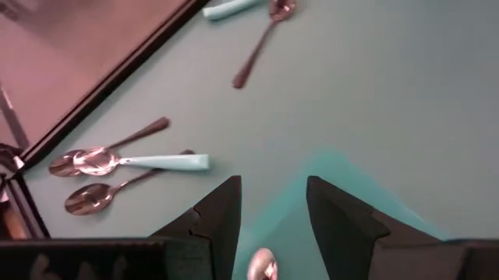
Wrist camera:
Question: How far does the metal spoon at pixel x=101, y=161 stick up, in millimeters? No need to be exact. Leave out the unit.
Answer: 18

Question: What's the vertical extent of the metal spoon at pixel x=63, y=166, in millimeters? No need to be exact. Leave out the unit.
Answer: 18

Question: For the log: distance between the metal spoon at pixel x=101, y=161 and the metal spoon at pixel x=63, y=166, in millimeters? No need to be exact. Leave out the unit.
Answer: 57

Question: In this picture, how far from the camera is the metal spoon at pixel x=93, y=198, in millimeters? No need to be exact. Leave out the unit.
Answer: 313

